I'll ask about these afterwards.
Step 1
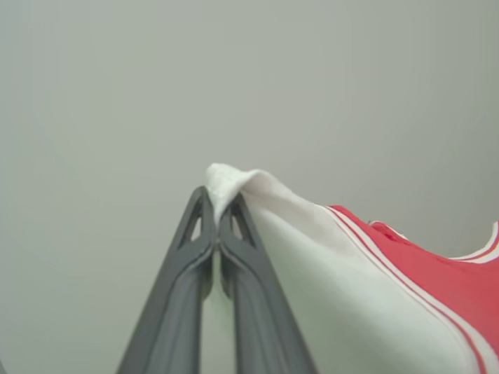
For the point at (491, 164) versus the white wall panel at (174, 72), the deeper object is the point at (491, 164).
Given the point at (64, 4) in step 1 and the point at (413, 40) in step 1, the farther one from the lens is the point at (413, 40) in step 1.
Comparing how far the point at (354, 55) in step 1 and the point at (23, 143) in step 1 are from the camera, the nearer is the point at (23, 143) in step 1.
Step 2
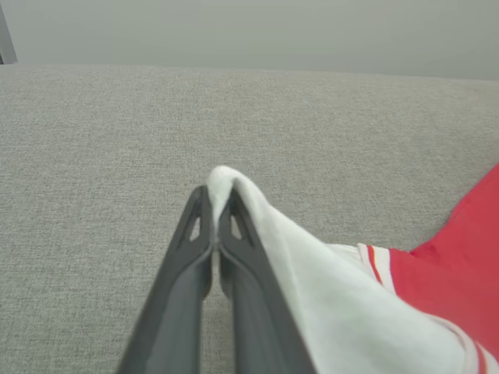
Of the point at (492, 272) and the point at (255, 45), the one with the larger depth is the point at (255, 45).
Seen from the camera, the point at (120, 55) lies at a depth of 23.8 inches.
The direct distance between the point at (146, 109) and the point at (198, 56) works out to 14.7 inches.
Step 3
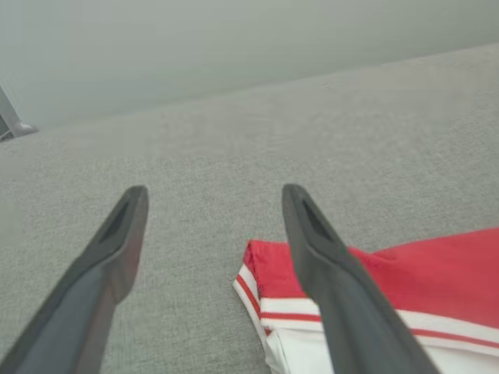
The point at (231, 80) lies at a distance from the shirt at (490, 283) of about 21.8 inches.
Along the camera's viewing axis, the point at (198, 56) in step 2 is 24.7 inches out.
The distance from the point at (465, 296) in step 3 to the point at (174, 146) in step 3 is 10.3 inches.
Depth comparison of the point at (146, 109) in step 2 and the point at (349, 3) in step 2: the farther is the point at (349, 3) in step 2.
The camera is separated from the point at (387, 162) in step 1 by 23.0 inches.
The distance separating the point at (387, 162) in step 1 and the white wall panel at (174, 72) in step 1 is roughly 14.4 inches.
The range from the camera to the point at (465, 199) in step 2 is 10.1 inches.
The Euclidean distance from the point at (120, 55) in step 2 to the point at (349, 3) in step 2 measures 16.5 inches.
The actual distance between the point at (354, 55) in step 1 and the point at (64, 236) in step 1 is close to 20.5 inches.
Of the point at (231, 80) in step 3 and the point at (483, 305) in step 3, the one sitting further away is the point at (231, 80) in step 3.
